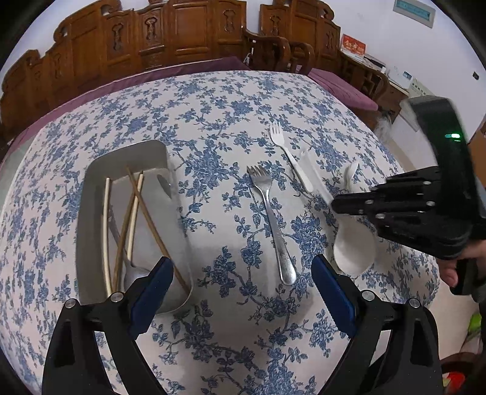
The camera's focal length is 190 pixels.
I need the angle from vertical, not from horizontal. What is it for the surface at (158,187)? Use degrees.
89 degrees
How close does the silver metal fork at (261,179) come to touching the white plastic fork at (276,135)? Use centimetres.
4 cm
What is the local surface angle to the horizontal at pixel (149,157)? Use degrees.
89 degrees
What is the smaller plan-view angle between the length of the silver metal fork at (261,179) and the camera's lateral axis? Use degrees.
76 degrees
